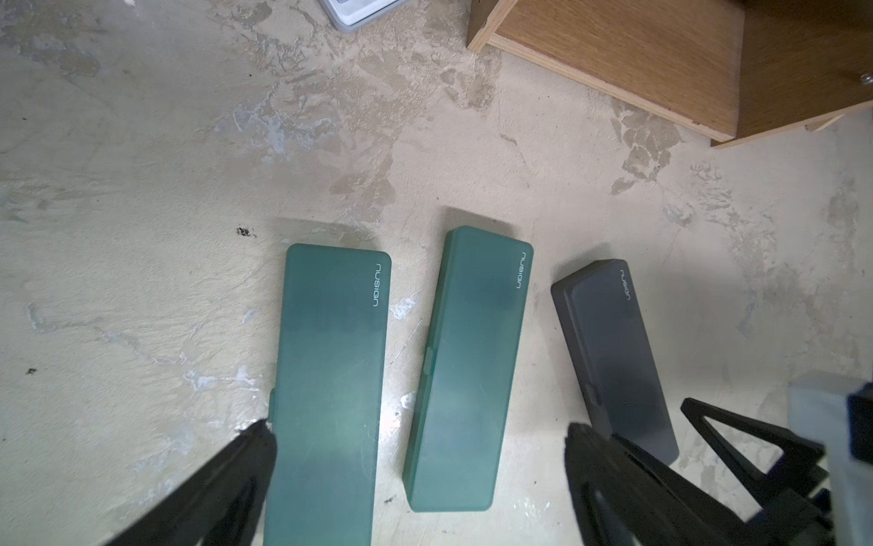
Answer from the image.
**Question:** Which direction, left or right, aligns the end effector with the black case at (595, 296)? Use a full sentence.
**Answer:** In the photo, the black case at (595, 296) is found to the right of the gripper.

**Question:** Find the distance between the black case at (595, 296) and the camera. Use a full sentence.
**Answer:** The camera sees the black case at (595, 296) at a depth of 0.261 m.

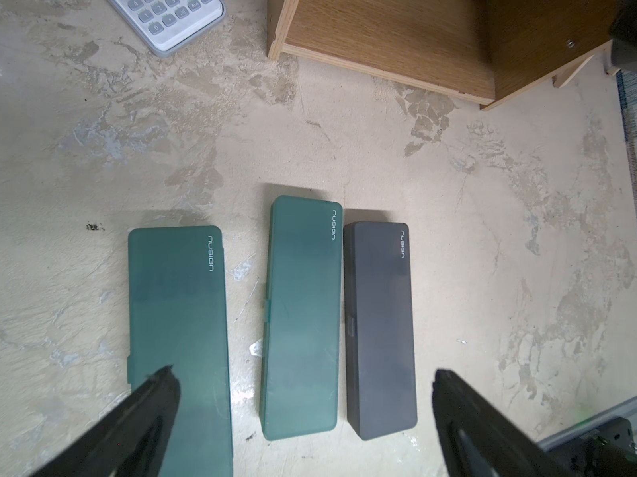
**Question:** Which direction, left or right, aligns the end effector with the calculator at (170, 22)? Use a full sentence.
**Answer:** In the photo, the calculator at (170, 22) is found to the left of the gripper.

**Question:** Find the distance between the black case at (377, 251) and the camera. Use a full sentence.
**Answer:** The camera sees the black case at (377, 251) at a depth of 0.271 m.

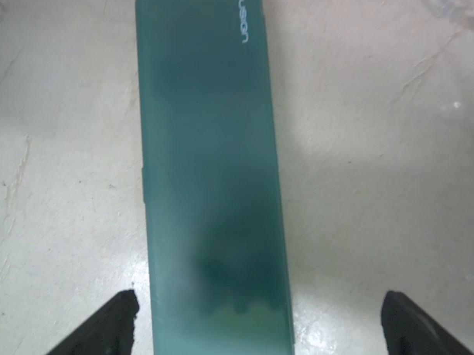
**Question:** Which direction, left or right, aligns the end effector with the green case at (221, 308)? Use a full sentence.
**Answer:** In the photo, the green case at (221, 308) is found to the left of the gripper.

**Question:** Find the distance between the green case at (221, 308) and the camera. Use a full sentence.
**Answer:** The camera sees the green case at (221, 308) at a depth of 0.132 m.

